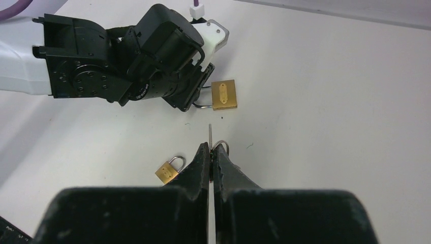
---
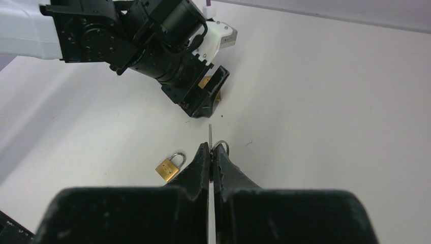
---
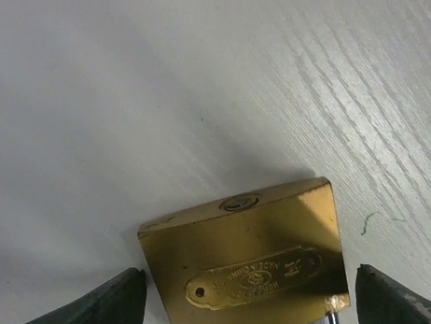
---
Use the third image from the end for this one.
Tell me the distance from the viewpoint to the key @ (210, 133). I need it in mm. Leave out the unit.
440

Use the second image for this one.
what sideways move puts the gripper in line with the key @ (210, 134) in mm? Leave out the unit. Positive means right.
-6

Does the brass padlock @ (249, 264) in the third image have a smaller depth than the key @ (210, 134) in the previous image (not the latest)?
yes

